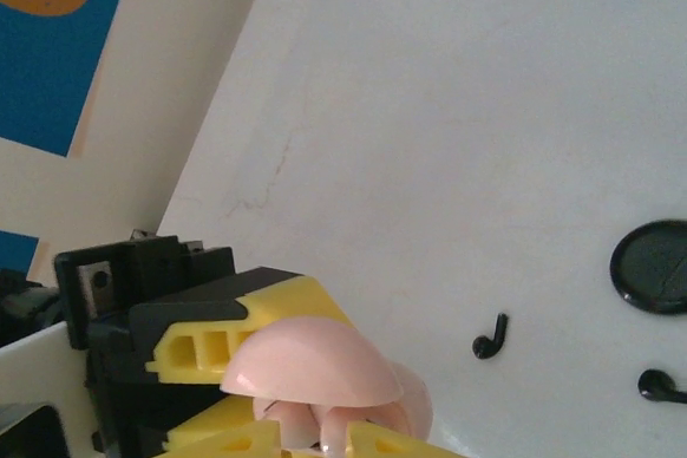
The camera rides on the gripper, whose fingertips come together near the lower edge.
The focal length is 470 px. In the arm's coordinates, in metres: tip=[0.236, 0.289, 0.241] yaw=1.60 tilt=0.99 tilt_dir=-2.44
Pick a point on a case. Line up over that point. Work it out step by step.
Case: pixel (307, 365)
Spot straight below the gripper: (599, 412)
Offset right in the picture ≈ -0.005 m
Offset up in the picture ≈ 0.015 m
Picture right, in the arm's axes = (cos(yaw), sin(yaw)) = (cos(1.60), sin(1.60)) = (-0.029, 1.000)
Picture up, in the arm's axes = (-sin(yaw), cos(yaw)) = (-1.000, -0.029)
Move = offset right × picture right + offset up × picture up = -0.005 × (-0.029, 1.000) + 0.015 × (-1.000, -0.029) = (-0.015, -0.005) m
New position = tip + move = (0.236, 0.289) + (-0.015, -0.005) = (0.221, 0.284) m
Distance to move = √((-0.015)² + (-0.005)²) = 0.016 m
Already lined up (within 0.02 m)? 0.016 < 0.02, so yes
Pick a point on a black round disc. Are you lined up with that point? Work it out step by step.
Black round disc: pixel (654, 267)
Spot straight below the gripper: (599, 412)
Offset right in the picture ≈ 0.037 m
Offset up in the picture ≈ 0.072 m
Picture right, in the arm's axes = (cos(yaw), sin(yaw)) = (cos(1.60), sin(1.60)) = (-0.029, 1.000)
Picture up, in the arm's axes = (-sin(yaw), cos(yaw)) = (-1.000, -0.029)
Move = offset right × picture right + offset up × picture up = 0.037 × (-0.029, 1.000) + 0.072 × (-1.000, -0.029) = (-0.073, 0.035) m
New position = tip + move = (0.236, 0.289) + (-0.073, 0.035) = (0.163, 0.324) m
Distance to move = √((-0.073)² + 0.035²) = 0.081 m
Lined up (within 0.02 m)? 0.081 ≥ 0.02, so no
